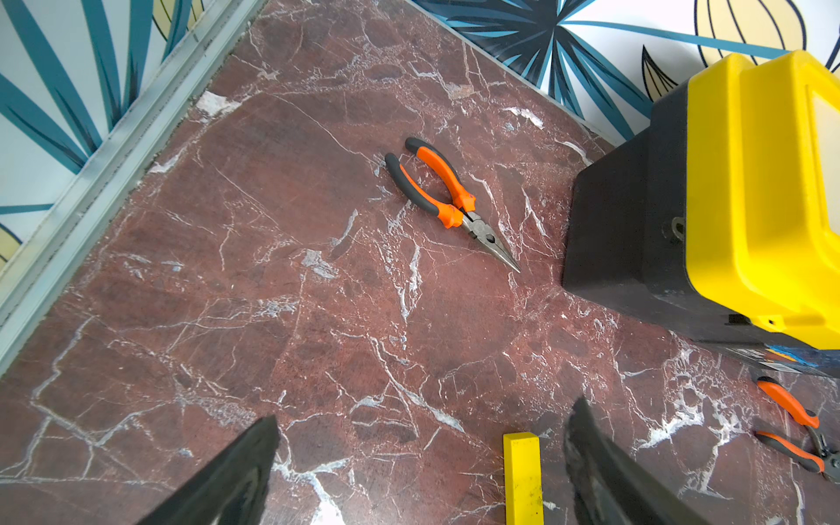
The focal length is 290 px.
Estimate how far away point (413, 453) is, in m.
0.25
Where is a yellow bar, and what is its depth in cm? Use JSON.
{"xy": [523, 473], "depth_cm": 25.7}
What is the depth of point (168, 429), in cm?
20.1
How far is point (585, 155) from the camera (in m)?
0.37
